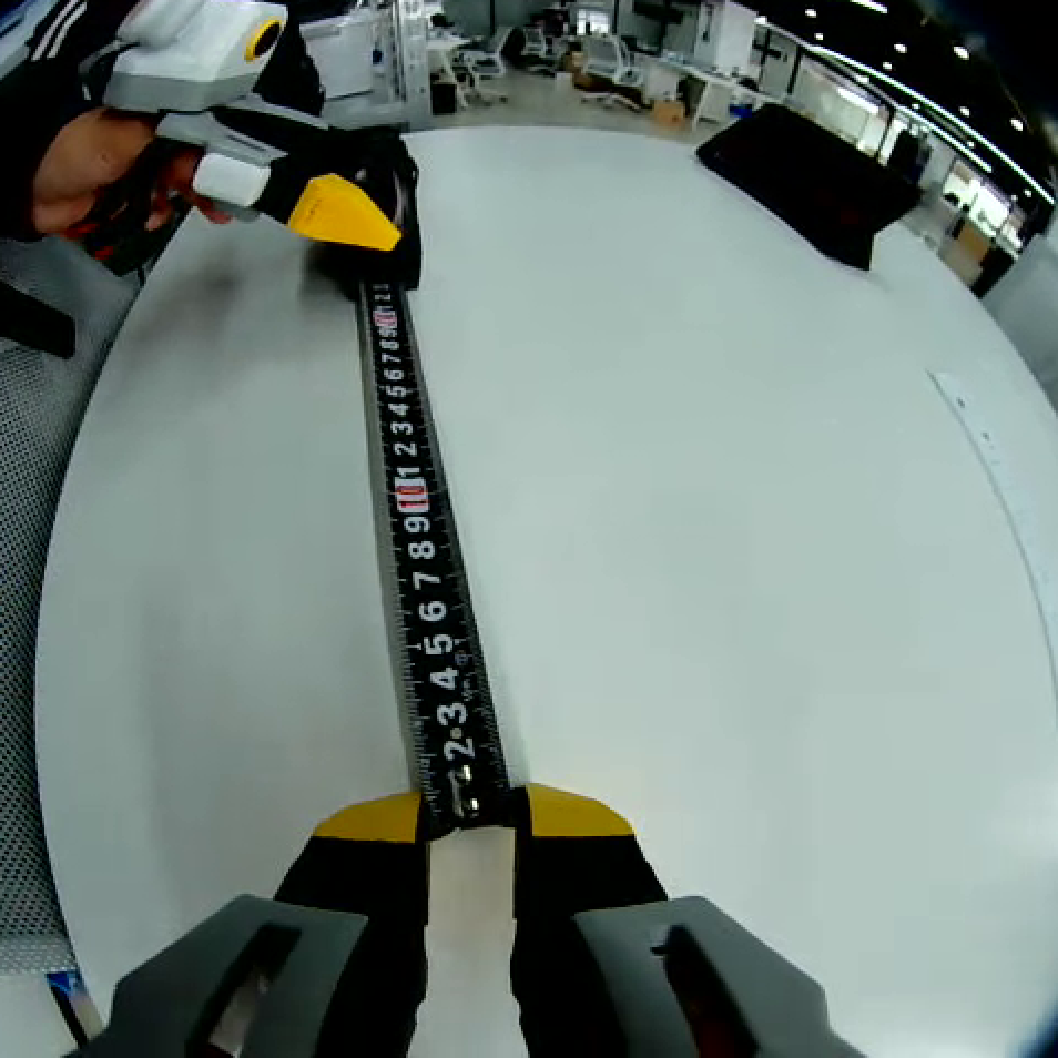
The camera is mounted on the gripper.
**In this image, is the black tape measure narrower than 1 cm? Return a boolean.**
false

